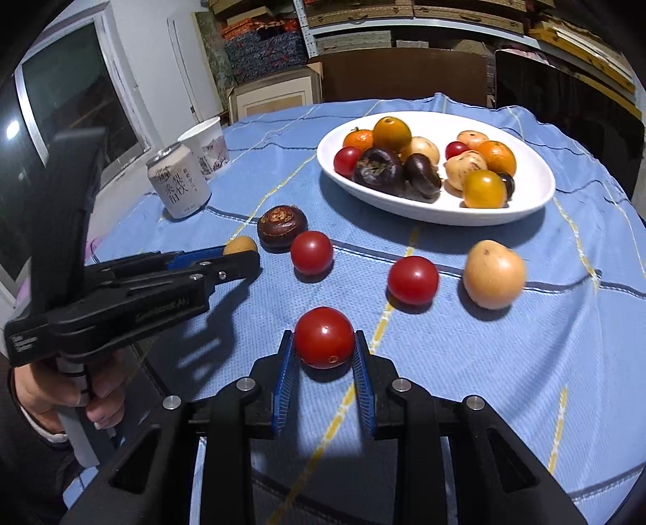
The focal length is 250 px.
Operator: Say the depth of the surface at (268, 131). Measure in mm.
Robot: around 449 millimetres
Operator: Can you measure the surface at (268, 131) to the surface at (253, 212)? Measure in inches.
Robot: around 12.3 inches
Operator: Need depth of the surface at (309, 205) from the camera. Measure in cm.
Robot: around 23.5 centimetres
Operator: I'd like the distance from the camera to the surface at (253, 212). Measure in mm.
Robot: around 248 millimetres
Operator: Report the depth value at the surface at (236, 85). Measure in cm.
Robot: around 124.7 centimetres
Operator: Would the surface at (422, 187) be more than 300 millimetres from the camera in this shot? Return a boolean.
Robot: false
